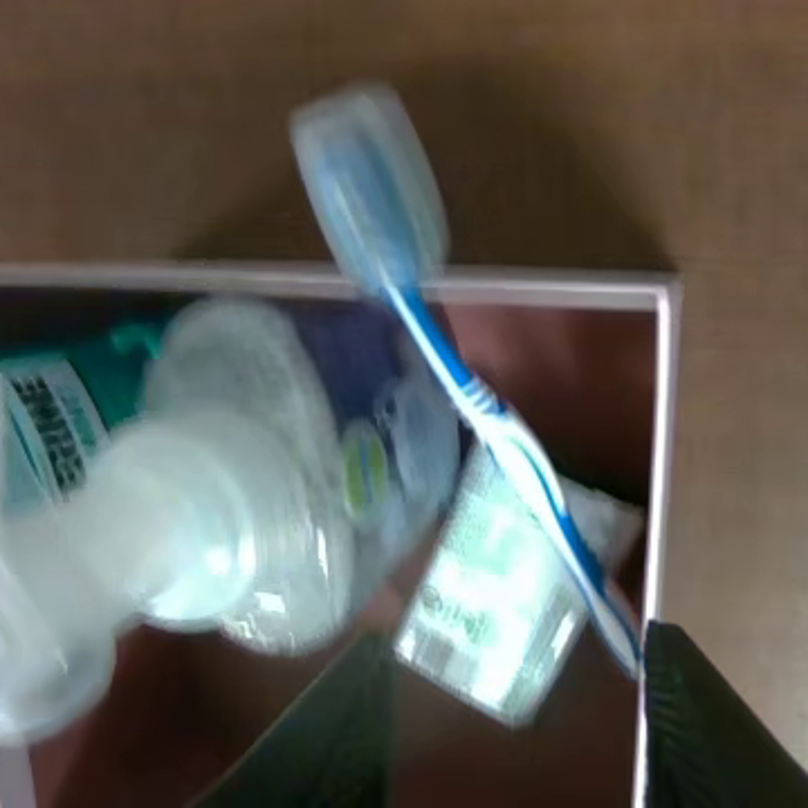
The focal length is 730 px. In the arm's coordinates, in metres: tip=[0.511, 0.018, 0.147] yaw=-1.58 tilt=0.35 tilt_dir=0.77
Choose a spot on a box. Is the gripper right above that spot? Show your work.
Box: pixel (566, 335)
Where the gripper would land: (615, 426)
Error right in the image ≈ -0.016 m
Error up in the image ≈ 0.029 m
Image right, in the arm's axes = (cos(yaw), sin(yaw)) = (cos(-1.58), sin(-1.58)) = (-0.009, -1.000)
Image up, in the arm's axes = (-sin(yaw), cos(yaw)) = (1.000, -0.009)
Move = error right × image right + error up × image up = -0.016 × (-0.009, -1.000) + 0.029 × (1.000, -0.009) = (0.029, 0.016) m
Goal = tip + move = (0.511, 0.018) + (0.029, 0.016) = (0.540, 0.034) m
Length of the move = √(0.029² + 0.016²) = 0.033 m
Lined up (within 0.02 m)? 0.033 ≥ 0.02, so no
